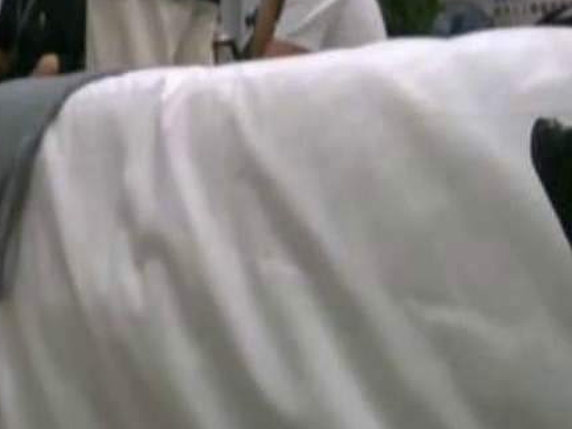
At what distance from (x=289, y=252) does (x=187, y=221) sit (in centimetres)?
7.3

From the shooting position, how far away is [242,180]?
0.373 metres

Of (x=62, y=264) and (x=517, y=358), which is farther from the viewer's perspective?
(x=62, y=264)

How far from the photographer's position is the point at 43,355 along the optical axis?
439 millimetres

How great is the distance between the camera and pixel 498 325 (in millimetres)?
290

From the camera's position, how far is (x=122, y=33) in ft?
4.330

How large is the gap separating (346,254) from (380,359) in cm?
4.1

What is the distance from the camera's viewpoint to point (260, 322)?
34.0cm

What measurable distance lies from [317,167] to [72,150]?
8.42 inches

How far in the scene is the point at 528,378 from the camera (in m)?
0.282

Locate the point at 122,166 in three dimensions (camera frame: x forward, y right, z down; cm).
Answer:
(43.4, -11.3, -2.5)

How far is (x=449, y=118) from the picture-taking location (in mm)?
324

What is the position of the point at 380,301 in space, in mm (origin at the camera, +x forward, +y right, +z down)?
(314, 43, 29)

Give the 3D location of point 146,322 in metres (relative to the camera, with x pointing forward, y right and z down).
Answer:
(0.382, -0.083, 0.048)

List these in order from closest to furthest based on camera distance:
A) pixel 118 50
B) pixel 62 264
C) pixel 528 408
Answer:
pixel 528 408 → pixel 62 264 → pixel 118 50

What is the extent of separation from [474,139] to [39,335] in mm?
305

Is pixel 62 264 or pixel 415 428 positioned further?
pixel 62 264

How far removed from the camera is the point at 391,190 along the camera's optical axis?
1.069 ft

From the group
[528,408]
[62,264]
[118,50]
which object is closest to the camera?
[528,408]

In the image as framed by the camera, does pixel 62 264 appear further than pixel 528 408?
Yes

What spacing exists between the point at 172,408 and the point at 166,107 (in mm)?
153

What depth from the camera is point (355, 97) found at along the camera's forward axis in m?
0.352

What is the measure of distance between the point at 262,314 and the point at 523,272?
4.85 inches
